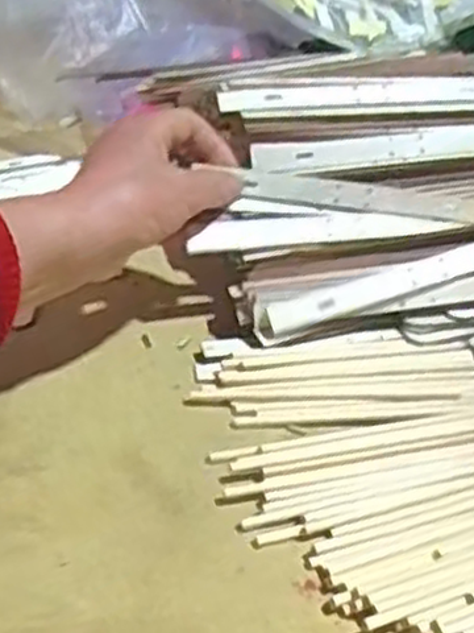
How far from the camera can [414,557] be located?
1.384 ft

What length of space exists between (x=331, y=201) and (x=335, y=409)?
0.13 metres

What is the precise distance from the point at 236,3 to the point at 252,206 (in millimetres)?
320

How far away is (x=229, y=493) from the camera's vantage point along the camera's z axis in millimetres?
452

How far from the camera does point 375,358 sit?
1.757ft

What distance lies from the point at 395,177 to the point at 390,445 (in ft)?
0.59

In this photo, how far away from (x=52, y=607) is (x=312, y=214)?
10.73 inches

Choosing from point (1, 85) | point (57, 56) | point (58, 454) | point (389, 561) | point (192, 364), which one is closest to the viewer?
point (389, 561)

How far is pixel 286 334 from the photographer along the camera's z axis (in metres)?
0.53

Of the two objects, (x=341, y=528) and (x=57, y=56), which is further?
(x=57, y=56)

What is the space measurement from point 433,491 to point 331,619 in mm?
88

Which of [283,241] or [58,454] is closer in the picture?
[58,454]

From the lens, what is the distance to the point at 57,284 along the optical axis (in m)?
0.45

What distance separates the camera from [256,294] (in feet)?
1.76

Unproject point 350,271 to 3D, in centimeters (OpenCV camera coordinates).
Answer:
(6.7, -2.7, 54.9)

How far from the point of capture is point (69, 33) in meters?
0.66

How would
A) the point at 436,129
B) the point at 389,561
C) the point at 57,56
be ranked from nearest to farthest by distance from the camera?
1. the point at 389,561
2. the point at 436,129
3. the point at 57,56

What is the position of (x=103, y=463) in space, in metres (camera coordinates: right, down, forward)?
(-0.066, 0.073, 0.461)

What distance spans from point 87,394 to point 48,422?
0.03 m

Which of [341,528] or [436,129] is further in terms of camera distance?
[436,129]

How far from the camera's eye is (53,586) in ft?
1.31

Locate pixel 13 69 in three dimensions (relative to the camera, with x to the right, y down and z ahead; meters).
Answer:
(-0.196, -0.216, 0.821)

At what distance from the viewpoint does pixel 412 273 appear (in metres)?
0.54
